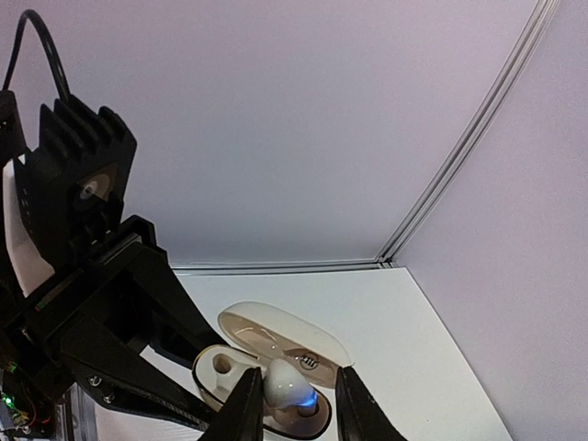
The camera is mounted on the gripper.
Input: Estimate how far from the lens the surface at [436, 334] is. Report lengths in cm. Reply in plain English.
Output: It's 61.7 cm away.
Input: What depth would a depth sensor at the camera report for the surface at [233, 321]? Report lengths in cm. Reply in plain English.
Output: 10.9 cm, roughly.
Input: Judge whether the surface at [246, 376] lies more than 6 cm away from the camera. True or false?
Output: True.
Input: Give me the depth of the surface at [321, 104]. Report lengths in cm. Reply in plain English.
Output: Its depth is about 45.0 cm.
Input: distance camera the surface at [176, 21]
Report lengths in cm. Reply in plain English.
Output: Looks like 29.7 cm.
Input: Which has the larger distance to the camera, the surface at [64, 231] or the surface at [159, 359]? Reply in plain English.
Output: The surface at [159, 359].
Input: Tell me the distance between the surface at [159, 359] and the surface at [176, 21]. Report lengths in cm. Reply in plain English.
Output: Looks like 43.1 cm.
